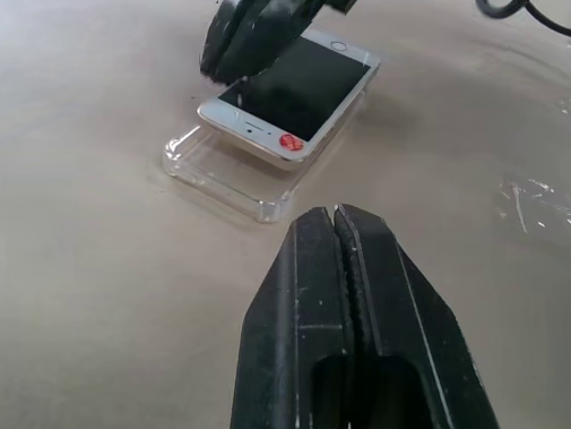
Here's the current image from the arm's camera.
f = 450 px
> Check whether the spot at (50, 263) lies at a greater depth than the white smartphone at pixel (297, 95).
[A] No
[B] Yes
A
